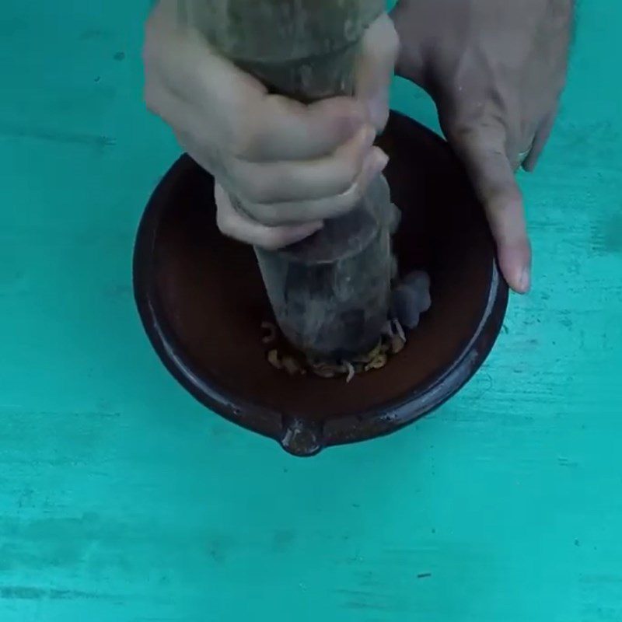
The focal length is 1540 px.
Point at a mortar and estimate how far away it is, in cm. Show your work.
Position in the image: (233, 305)
Edges: (143, 321), (507, 287)
Size in the image = sqrt((507 - 143)^2 + (321 - 287)^2) = 366 px
Real size ≈ 17.0 cm
Depth = focal length * real size / size in the image = 1540 * 17.0 / 366 = 71.5 cm
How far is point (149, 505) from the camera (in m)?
0.801
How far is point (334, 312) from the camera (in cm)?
68.4
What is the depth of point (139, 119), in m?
0.877
